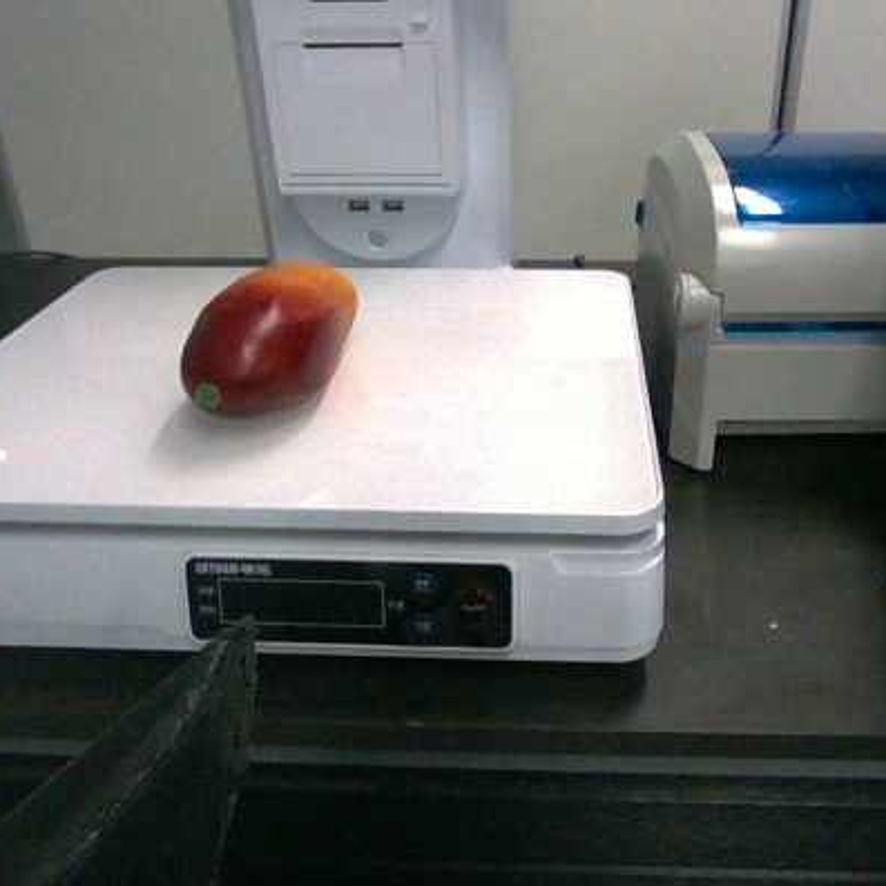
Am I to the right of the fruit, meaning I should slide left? yep
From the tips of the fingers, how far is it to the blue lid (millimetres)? 440 millimeters
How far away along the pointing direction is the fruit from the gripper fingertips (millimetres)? 273 millimeters
